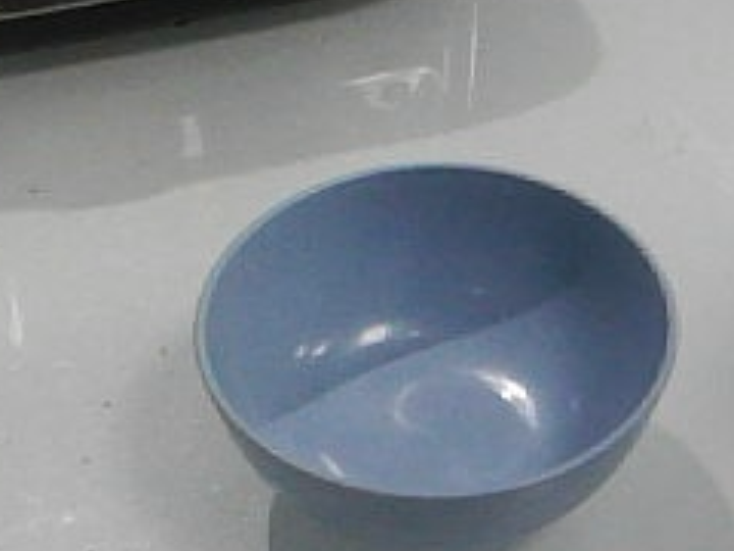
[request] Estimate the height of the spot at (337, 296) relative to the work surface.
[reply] It's 2.4 cm up.
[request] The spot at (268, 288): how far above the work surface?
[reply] Its height is 3.9 cm.
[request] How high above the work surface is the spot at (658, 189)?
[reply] It's 0.0 cm up.
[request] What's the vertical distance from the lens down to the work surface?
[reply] The camera is at 34.4 cm.
